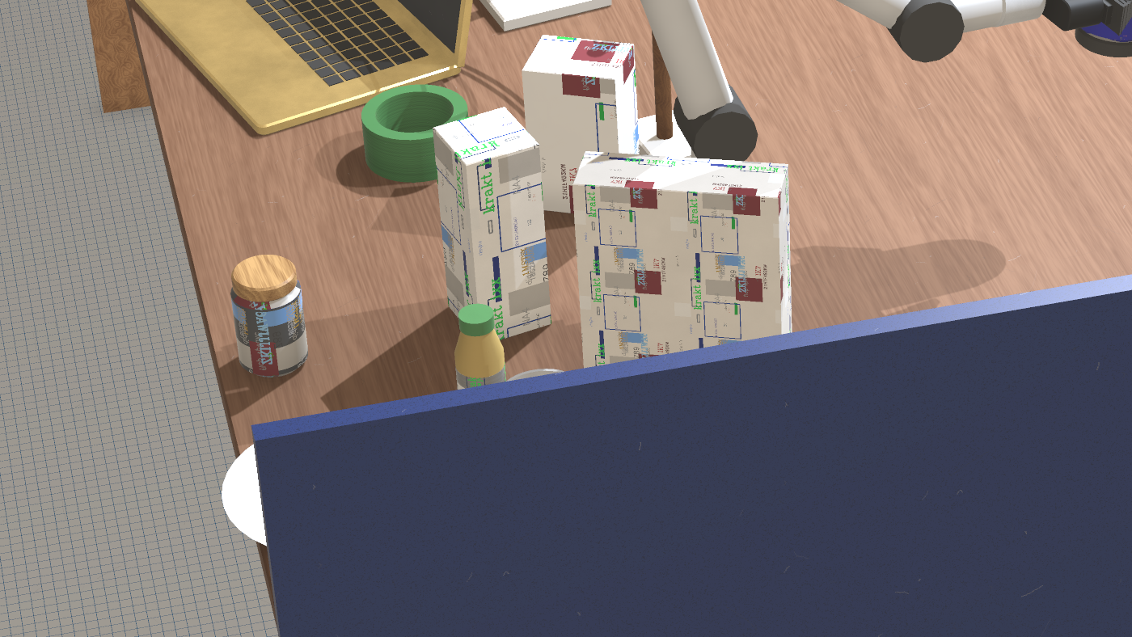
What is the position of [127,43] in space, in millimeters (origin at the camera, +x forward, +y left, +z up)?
(4852, 596, 374)

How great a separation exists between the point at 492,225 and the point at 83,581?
110.4 centimetres

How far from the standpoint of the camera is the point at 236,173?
3.462 metres

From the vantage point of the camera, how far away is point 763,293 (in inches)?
119.56

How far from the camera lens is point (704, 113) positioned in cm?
308.3

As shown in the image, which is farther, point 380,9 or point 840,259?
point 380,9

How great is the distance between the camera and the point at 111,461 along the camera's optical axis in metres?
4.238

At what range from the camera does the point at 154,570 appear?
4061mm

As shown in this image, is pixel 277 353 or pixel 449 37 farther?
pixel 449 37

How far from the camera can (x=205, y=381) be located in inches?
171.74

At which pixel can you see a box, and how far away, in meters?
[493,220], 3.132 meters

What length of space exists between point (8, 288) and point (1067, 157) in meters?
1.660

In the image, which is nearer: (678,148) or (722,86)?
(722,86)

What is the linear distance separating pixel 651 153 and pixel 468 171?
0.370 meters

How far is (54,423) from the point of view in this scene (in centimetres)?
430.8

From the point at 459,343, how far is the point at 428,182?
43.6 cm

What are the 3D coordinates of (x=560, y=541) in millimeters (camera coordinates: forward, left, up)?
(2722, 4, -170)

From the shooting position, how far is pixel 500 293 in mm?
3176
